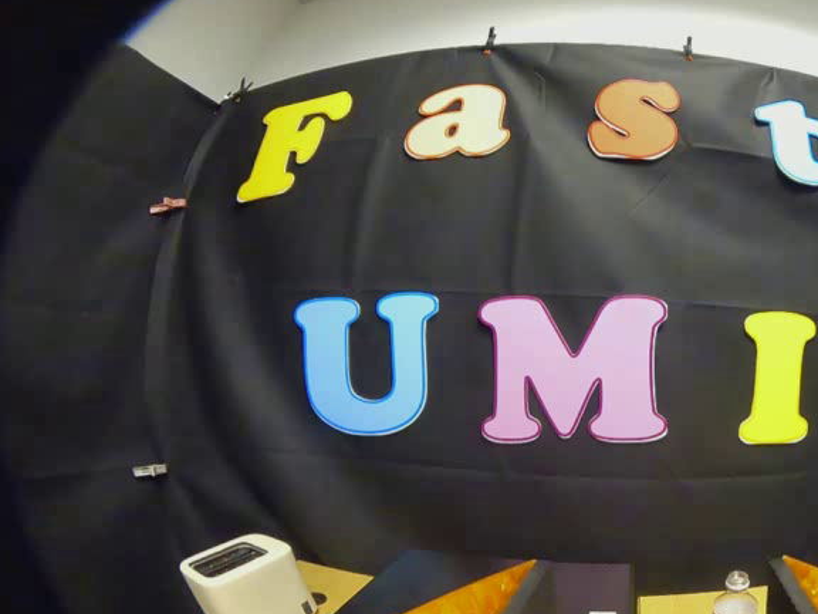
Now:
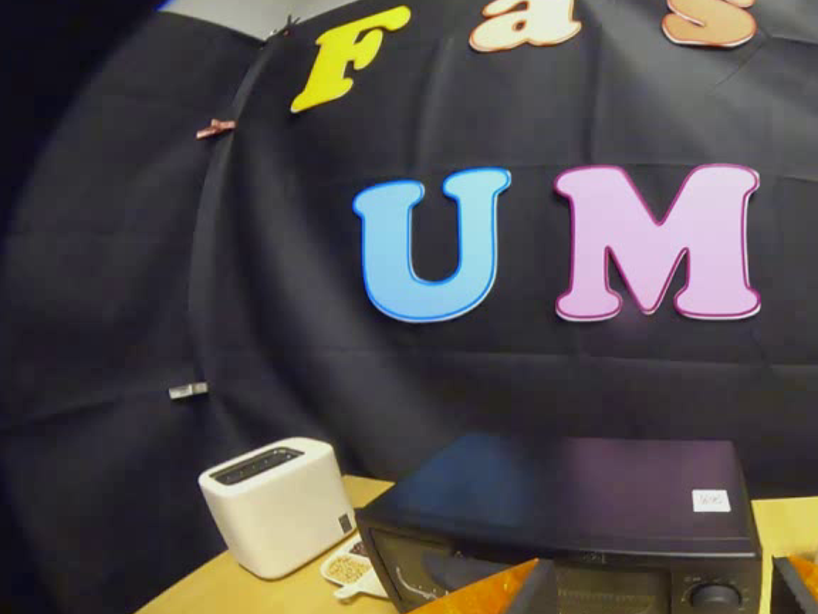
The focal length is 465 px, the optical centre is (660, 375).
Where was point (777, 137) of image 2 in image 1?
[688, 259]
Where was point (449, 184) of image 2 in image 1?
[382, 305]
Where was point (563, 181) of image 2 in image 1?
[486, 310]
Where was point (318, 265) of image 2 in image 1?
[265, 368]
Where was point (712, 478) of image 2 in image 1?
[608, 599]
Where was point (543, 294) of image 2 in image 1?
[470, 418]
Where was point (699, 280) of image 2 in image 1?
[611, 408]
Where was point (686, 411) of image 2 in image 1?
[601, 521]
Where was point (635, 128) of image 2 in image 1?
[554, 252]
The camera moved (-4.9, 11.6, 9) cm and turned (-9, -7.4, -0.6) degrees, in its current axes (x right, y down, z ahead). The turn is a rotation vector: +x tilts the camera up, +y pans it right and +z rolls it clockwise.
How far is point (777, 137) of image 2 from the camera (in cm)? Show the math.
In image 1: (688, 259)
Lens distortion: too large to triangulate
Depth ≈ 76.4 cm
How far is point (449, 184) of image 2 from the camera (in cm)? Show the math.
In image 1: (382, 305)
Lens distortion: too large to triangulate
Depth ≈ 75.1 cm
